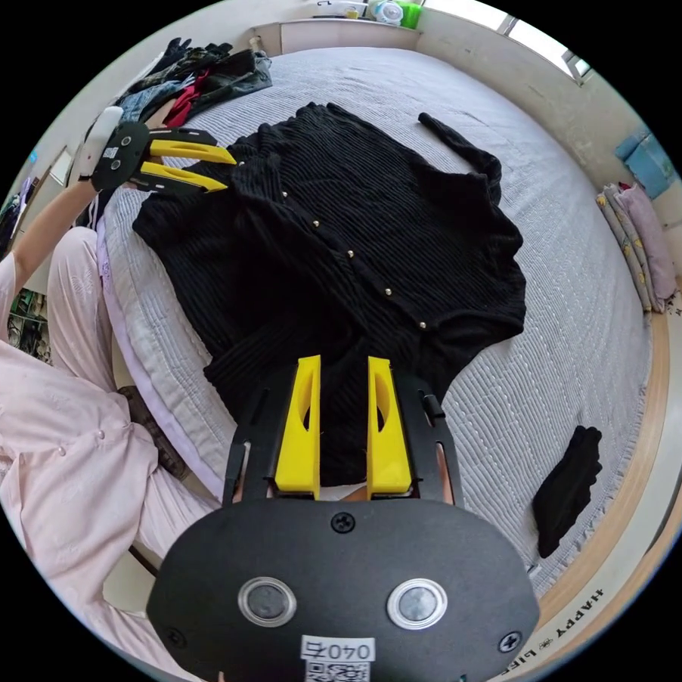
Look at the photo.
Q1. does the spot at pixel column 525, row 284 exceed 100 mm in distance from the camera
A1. yes

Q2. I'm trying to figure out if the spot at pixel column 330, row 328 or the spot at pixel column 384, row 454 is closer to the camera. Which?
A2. the spot at pixel column 384, row 454

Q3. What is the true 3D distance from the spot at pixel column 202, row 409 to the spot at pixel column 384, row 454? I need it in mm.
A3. 218 mm

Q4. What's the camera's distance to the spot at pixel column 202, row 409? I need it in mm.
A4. 197 mm

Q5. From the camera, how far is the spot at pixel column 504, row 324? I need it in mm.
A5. 211 mm

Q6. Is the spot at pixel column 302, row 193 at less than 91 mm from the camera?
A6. no

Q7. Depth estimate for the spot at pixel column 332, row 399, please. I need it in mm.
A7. 185 mm

